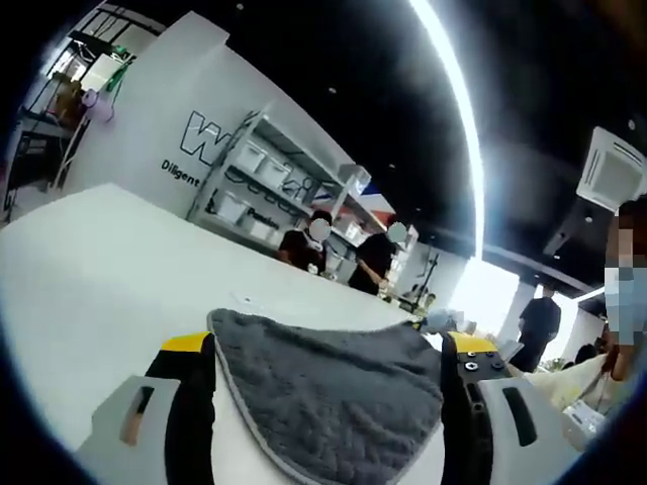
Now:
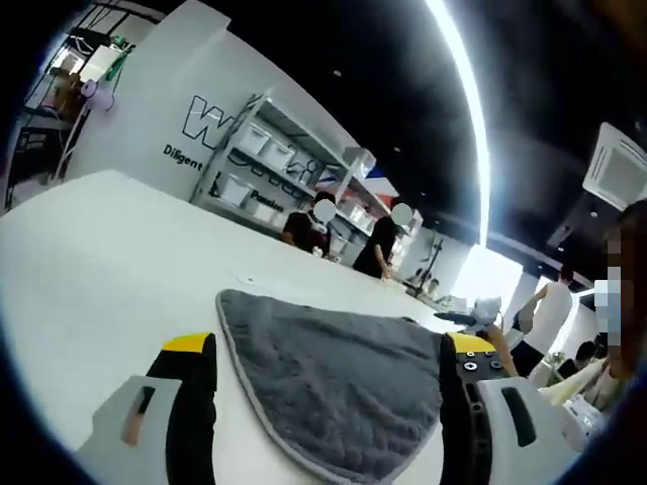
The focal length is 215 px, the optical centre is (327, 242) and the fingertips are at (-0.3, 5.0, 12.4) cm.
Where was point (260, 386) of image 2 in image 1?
[254, 405]
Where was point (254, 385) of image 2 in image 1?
[249, 404]
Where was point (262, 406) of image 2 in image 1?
[256, 425]
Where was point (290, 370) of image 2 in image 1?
[284, 389]
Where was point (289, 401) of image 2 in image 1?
[283, 419]
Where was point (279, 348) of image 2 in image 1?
[273, 366]
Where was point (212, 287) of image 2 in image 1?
[207, 305]
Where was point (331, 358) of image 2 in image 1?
[324, 377]
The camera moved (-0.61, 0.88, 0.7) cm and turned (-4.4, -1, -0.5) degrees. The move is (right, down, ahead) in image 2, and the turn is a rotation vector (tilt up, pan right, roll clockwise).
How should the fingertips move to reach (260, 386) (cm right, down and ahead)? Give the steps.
In image 1: (254, 405)
Lens distortion: too large to triangulate
Depth by eye ~ 15.2 cm
Right of the camera ~ -5.9 cm
Down from the camera ~ 12.7 cm
Offset = (right, down, depth) - fingertips = (-5.9, 12.7, 15.2) - (-0.3, 5.0, 12.4) = (-5.6, 7.7, 2.8) cm
Is that point where the fingertips would close? no
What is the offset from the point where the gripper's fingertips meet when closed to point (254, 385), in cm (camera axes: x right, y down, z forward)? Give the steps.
In image 1: (249, 404)
Lens distortion: too large to triangulate
Depth by eye ~ 14.9 cm
Right of the camera ~ -6.3 cm
Down from the camera ~ 12.4 cm
Offset = (right, down, depth) - fingertips = (-6.3, 12.4, 14.9) - (-0.3, 5.0, 12.4) = (-6.0, 7.4, 2.5) cm
Is that point where the fingertips would close? no
